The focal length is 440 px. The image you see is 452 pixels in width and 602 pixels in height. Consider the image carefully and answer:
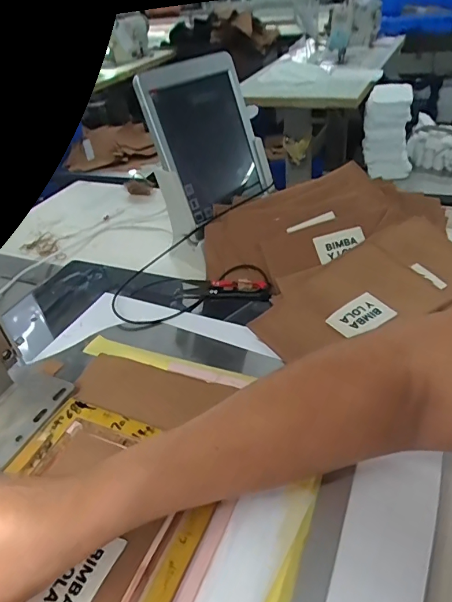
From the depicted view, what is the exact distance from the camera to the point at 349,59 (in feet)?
6.831

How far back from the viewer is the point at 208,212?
0.586m

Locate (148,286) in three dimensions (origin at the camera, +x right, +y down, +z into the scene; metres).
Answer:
(-0.097, -0.018, 0.551)

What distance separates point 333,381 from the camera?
281 millimetres

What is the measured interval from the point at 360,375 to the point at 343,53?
2.198 metres

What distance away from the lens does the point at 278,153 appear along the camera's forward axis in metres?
2.549

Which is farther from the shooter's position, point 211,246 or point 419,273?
point 211,246

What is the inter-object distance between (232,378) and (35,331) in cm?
23.8

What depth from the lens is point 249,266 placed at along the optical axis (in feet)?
1.731

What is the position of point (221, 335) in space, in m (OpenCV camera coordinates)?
(-0.005, 0.036, 0.462)

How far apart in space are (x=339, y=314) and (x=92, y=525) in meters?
0.290

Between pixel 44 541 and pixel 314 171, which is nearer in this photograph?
pixel 44 541

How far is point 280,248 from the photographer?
1.708 feet

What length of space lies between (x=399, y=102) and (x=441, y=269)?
50.60 inches

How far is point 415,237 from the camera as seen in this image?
0.506 meters

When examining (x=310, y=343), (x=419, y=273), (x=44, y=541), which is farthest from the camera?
(x=419, y=273)

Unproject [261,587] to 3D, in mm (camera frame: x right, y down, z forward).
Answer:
(22, 177, 271)

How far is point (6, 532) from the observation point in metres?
0.246

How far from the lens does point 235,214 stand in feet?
1.843

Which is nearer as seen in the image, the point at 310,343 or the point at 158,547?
the point at 158,547

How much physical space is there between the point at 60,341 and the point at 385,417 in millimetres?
356

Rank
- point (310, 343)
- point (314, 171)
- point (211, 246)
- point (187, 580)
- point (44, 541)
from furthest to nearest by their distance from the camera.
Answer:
point (314, 171)
point (211, 246)
point (310, 343)
point (187, 580)
point (44, 541)

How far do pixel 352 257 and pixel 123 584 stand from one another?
0.373 metres
